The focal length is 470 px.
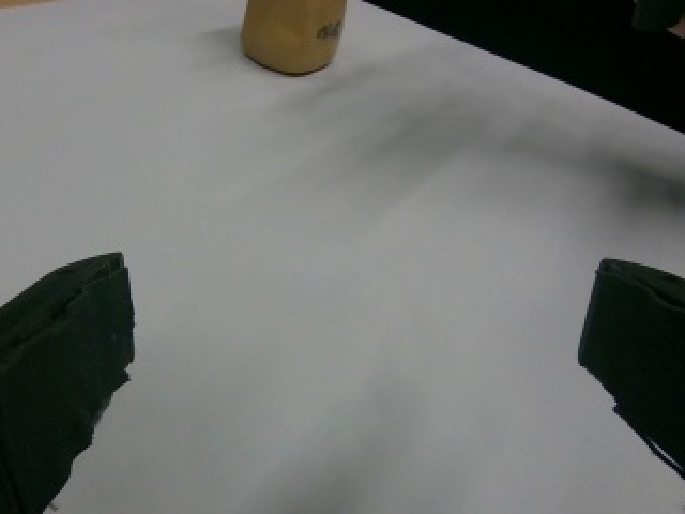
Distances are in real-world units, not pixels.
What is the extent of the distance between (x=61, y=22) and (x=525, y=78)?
16.85 inches

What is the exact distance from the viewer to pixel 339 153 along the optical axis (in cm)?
29.7

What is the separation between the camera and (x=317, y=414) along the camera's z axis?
16.6cm

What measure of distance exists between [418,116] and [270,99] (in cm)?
11.5

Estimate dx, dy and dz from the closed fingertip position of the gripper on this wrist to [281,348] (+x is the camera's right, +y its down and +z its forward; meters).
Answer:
(-0.026, 0.028, 0.068)

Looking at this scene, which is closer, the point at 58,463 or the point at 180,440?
the point at 58,463

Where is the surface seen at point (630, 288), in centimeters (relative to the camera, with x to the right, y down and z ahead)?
(4.1, 0.4, 6.9)

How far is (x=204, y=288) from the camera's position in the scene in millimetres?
193

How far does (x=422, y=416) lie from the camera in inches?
6.94

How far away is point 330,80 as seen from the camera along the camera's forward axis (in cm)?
37.1

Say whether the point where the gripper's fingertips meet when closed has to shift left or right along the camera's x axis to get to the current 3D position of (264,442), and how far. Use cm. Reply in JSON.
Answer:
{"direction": "left", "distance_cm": 2.8}

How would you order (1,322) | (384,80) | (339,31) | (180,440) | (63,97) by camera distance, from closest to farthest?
(1,322) → (180,440) → (63,97) → (339,31) → (384,80)

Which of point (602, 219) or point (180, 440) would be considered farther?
point (602, 219)

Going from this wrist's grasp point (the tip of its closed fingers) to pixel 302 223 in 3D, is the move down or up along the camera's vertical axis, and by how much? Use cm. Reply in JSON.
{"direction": "up", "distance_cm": 2.5}

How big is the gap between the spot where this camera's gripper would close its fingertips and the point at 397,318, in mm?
99

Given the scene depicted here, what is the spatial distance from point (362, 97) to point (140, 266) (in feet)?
0.78

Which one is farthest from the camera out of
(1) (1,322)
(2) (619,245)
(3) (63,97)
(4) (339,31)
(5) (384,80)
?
(5) (384,80)

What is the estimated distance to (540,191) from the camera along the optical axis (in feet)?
1.06

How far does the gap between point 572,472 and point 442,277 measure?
98 mm

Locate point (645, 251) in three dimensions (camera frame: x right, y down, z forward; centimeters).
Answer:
(18.8, -0.3, 30.1)

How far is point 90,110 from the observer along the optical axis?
0.868 feet

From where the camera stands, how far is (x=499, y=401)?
0.625 ft

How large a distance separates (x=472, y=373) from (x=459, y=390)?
1.2cm

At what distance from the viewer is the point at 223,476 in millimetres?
142

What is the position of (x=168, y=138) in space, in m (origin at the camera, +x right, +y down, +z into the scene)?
(-0.101, -0.069, 0.263)

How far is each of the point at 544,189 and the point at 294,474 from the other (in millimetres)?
262

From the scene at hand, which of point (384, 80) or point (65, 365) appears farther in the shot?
point (384, 80)
